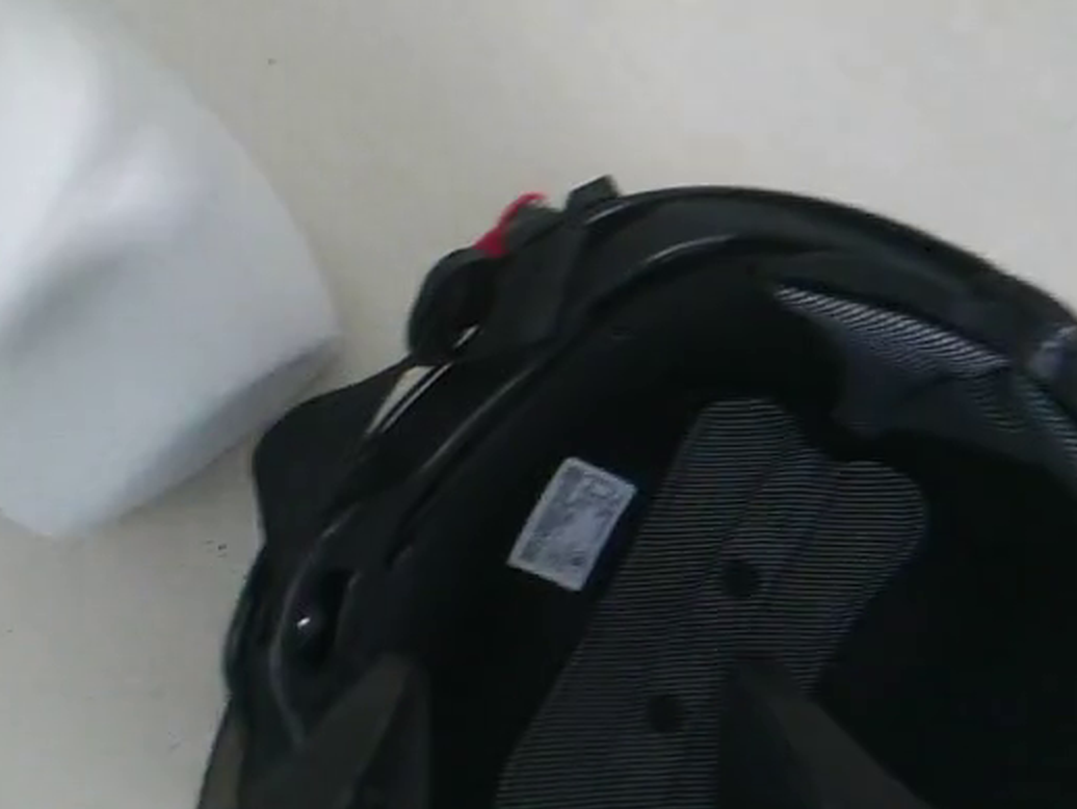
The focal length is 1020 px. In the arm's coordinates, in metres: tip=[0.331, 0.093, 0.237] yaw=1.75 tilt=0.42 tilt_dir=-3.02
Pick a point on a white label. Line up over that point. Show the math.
White label: at (574, 523)
Spot straight below the gripper: (549, 598)
Offset right in the picture ≈ 0.007 m
Offset up in the picture ≈ 0.024 m
Picture right, in the arm's axes = (cos(yaw), sin(yaw)) = (cos(1.75), sin(1.75)) = (-0.178, 0.984)
Picture up, in the arm's axes = (-sin(yaw), cos(yaw)) = (-0.984, -0.178)
Move = offset right * picture right + offset up * picture up = 0.007 * (-0.178, 0.984) + 0.024 * (-0.984, -0.178) = (-0.025, 0.003) m
Goal = tip + move = (0.331, 0.093) + (-0.025, 0.003) = (0.306, 0.096) m
Distance to move = sqrt((-0.025)^2 + 0.003^2) = 0.025 m
Lined up before moving (within 0.02 m)? 0.025 >= 0.02, so no
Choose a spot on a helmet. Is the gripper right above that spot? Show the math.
Helmet: at (917, 541)
Spot straight below the gripper: (549, 598)
Offset right in the picture ≈ 0.108 m
Offset up in the picture ≈ 0.021 m
Picture right, in the arm's axes = (cos(yaw), sin(yaw)) = (cos(1.75), sin(1.75)) = (-0.178, 0.984)
Picture up, in the arm's axes = (-sin(yaw), cos(yaw)) = (-0.984, -0.178)
Move = offset right * picture right + offset up * picture up = 0.108 * (-0.178, 0.984) + 0.021 * (-0.984, -0.178) = (-0.040, 0.103) m
Goal = tip + move = (0.331, 0.093) + (-0.040, 0.103) = (0.291, 0.196) m
Distance to move = sqrt((-0.040)^2 + 0.103^2) = 0.110 m
Lined up (within 0.02 m)? 0.110 >= 0.02, so no
